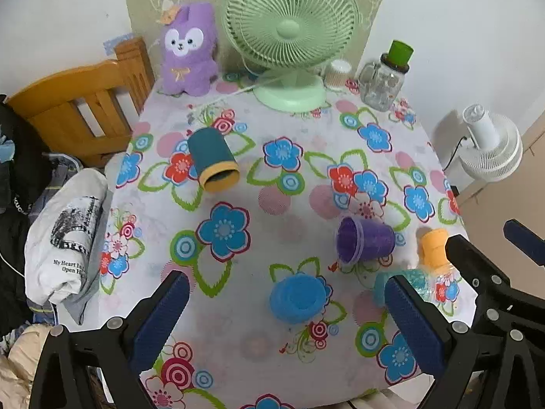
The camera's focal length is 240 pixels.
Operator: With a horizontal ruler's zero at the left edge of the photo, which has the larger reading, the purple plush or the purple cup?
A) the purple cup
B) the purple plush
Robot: A) the purple cup
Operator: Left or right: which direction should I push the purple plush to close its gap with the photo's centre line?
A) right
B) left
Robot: A) right
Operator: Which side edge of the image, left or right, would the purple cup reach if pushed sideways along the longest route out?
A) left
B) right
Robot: A) left
